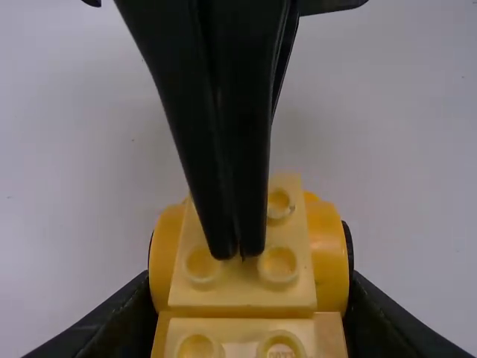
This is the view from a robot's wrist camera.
Q1. Figure out the three-component gripper-frame offset to the block seen at (272, 285). Answer in millimetres. Answer in JSON. Use signs: + is right and up and forward.
A1. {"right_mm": 5, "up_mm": 26, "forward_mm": -25}

